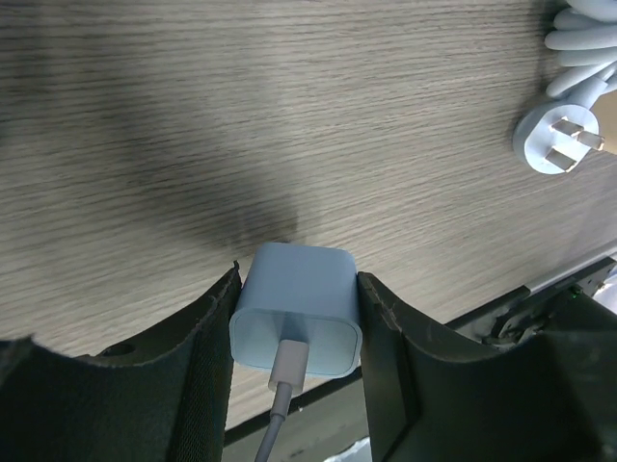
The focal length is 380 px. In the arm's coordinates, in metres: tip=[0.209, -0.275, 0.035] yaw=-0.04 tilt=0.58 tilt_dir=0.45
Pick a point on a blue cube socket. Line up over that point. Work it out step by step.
Blue cube socket: pixel (299, 295)
Spot straight below the gripper: (273, 246)
Offset right in the image ~ -0.012 m (measured in the arm's xy plane; from this camera angle, the point appears right of the landing spot)
Offset up in the image ~ 0.015 m (measured in the arm's xy plane; from this camera angle, the point appears below the landing spot)
Image right, in the arm's axes = (cos(yaw), sin(yaw)) = (cos(-0.04), sin(-0.04)) = (0.999, -0.040)
Image up, in the arm's axes = (-sin(yaw), cos(yaw)) = (0.040, 0.999)
Move = offset right * image right + offset up * image up = -0.012 * (0.999, -0.040) + 0.015 * (0.040, 0.999) = (-0.011, 0.015) m
New position = tip + move = (0.209, -0.275) + (-0.011, 0.015) = (0.198, -0.260) m
Distance to move = sqrt((-0.011)**2 + 0.015**2) = 0.019 m
Lined up to begin with (within 0.02 m)? 0.019 < 0.02, so yes
